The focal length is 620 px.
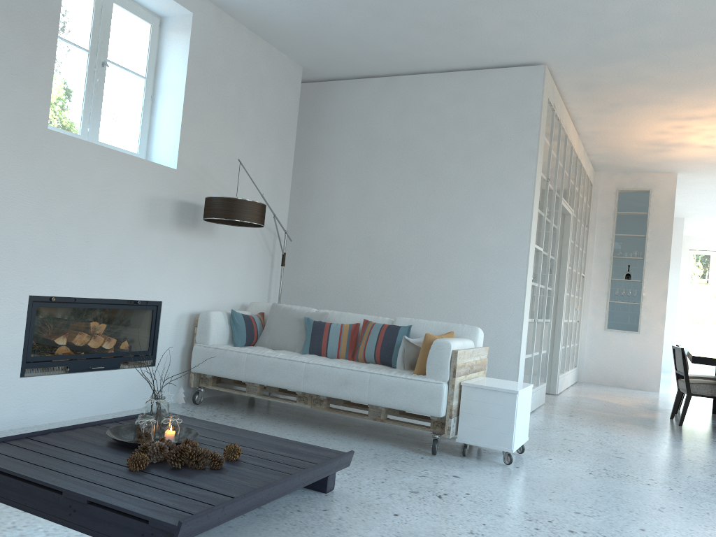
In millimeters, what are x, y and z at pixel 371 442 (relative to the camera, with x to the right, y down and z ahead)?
(93, 1141, 4246)

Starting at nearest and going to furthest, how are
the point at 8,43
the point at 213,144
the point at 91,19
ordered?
the point at 8,43, the point at 91,19, the point at 213,144

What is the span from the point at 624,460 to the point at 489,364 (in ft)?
4.71

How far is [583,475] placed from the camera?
3.92 meters

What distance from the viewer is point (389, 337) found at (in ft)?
15.5

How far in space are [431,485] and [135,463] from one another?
162cm

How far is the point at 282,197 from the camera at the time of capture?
6113mm

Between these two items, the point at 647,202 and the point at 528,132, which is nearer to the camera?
the point at 528,132

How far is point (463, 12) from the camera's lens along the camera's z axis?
15.6 feet

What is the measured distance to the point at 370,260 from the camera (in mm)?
6165

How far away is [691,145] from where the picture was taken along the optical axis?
7.68 m

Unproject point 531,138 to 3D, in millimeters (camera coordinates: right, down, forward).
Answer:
(1553, -1236, 5542)

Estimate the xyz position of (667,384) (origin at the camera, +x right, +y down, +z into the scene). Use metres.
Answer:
(5.20, 1.81, 10.42)

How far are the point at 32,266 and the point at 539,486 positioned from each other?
3.29m

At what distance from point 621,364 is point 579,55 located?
216 inches

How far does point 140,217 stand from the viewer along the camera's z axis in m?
4.49

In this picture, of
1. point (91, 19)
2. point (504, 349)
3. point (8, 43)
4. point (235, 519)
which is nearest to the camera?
point (235, 519)

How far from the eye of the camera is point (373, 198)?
20.3 ft

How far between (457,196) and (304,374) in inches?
94.1

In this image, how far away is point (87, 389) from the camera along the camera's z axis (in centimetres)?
419

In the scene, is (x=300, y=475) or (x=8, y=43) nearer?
(x=300, y=475)

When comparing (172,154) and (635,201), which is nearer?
(172,154)

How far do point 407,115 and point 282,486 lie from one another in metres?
4.38
